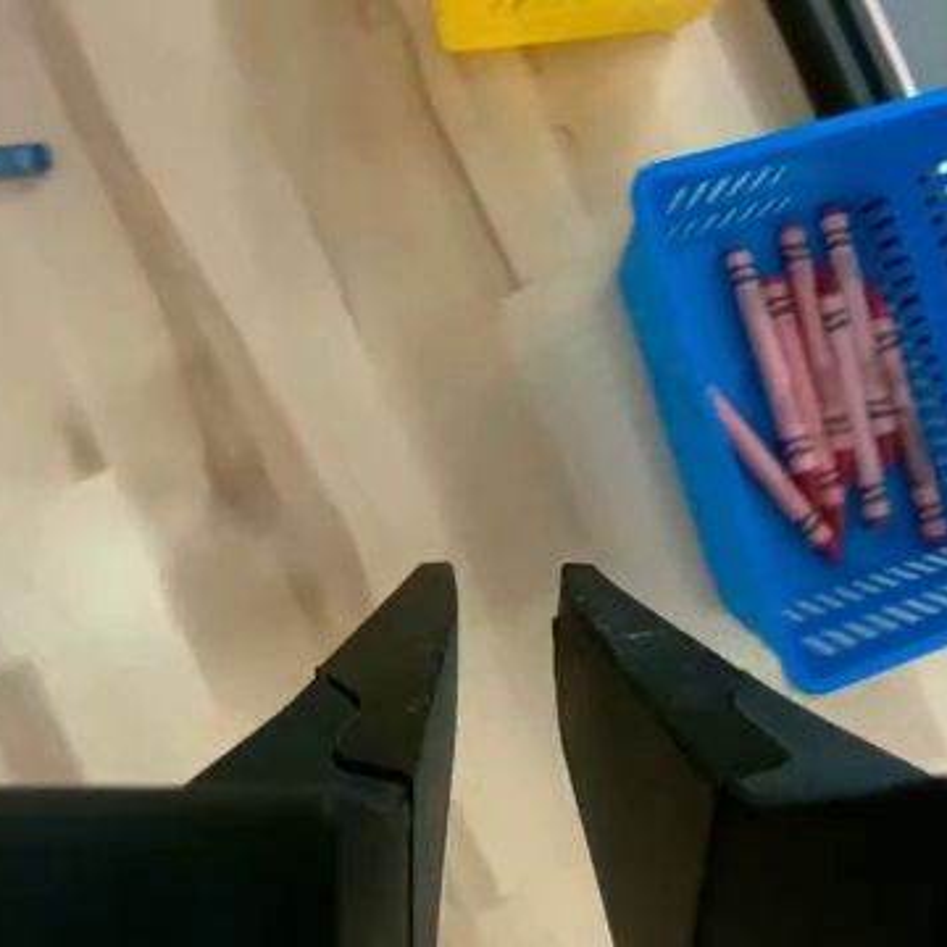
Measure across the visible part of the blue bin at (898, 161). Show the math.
Real span: about 15.0 cm
Edges: (781, 133), (946, 643)
Span in pixels = sqrt((946 - 781)^2 + (643 - 133)^2) = 536 px
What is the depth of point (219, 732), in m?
0.264
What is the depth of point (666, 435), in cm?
28.9
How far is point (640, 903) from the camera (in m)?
0.077
